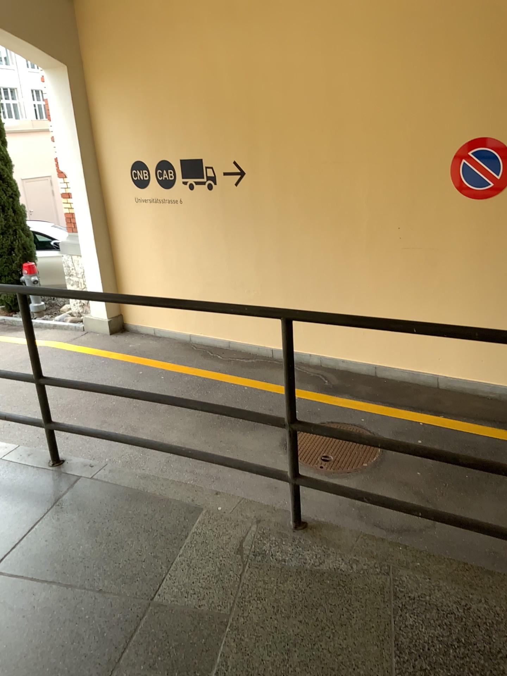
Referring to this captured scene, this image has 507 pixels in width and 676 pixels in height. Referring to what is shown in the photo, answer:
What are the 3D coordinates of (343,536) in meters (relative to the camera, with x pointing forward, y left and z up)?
(2.23, -0.36, -0.82)

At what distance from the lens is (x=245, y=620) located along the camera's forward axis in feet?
6.16

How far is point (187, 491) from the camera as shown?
2.61 metres

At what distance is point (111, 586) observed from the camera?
6.74 feet

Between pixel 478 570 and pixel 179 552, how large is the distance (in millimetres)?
1118

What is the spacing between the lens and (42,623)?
1920 millimetres

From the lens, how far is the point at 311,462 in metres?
4.36

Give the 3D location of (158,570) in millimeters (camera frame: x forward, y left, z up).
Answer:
(2117, 354, -903)

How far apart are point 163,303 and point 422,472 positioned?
102 inches

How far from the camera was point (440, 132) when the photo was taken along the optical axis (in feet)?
16.0

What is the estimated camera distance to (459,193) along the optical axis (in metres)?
4.83

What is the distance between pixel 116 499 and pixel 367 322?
140cm

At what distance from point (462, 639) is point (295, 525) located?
2.42 ft

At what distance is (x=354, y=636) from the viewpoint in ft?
5.89

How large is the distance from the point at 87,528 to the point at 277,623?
94cm

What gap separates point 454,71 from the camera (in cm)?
459

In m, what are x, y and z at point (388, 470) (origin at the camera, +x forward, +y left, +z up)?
(4.12, -1.00, -1.02)
